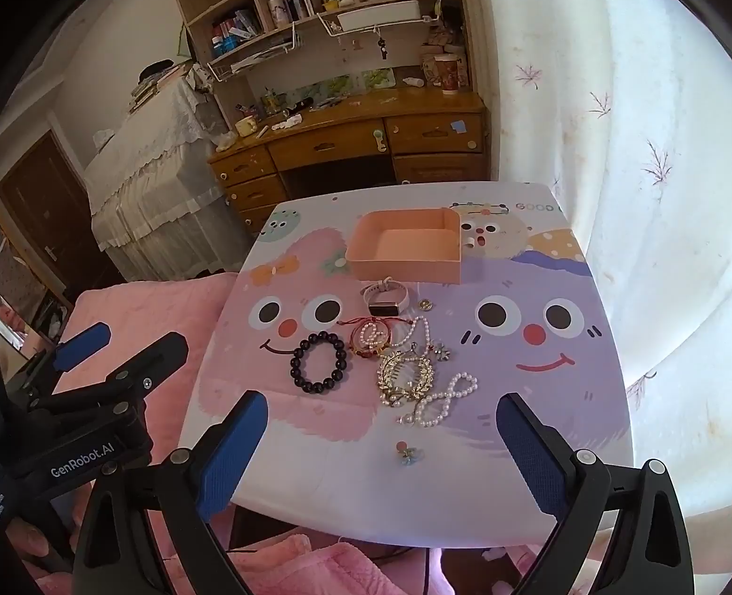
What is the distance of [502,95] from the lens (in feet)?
1.59

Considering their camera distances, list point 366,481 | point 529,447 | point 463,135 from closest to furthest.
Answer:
point 529,447, point 366,481, point 463,135

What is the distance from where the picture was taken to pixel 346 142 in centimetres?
98.9

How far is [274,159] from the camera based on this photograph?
1096 mm

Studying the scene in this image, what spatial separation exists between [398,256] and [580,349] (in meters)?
0.33

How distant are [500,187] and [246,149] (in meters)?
1.04

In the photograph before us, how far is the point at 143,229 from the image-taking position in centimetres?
137.8

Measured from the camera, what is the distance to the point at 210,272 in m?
1.66

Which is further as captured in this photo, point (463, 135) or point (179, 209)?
point (179, 209)

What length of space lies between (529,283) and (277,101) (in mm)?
1612

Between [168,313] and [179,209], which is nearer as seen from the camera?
[168,313]

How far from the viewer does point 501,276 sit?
416 millimetres

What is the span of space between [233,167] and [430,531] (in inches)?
56.29

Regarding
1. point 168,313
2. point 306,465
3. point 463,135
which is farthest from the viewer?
point 463,135

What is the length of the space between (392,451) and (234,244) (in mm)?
1508

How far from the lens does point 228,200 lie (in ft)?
4.35

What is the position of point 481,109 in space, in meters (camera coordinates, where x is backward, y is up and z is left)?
(-0.769, 0.647, -0.377)

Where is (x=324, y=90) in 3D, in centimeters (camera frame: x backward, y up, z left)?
(-126.7, 112.6, 23.9)

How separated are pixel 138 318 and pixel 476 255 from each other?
110.5 cm

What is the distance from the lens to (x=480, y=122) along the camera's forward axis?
2.644ft

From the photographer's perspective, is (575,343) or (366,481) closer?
(366,481)

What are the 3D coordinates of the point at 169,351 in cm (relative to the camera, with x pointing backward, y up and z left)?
(-12.2, -2.6, 10.2)

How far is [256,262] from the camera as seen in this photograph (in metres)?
0.59
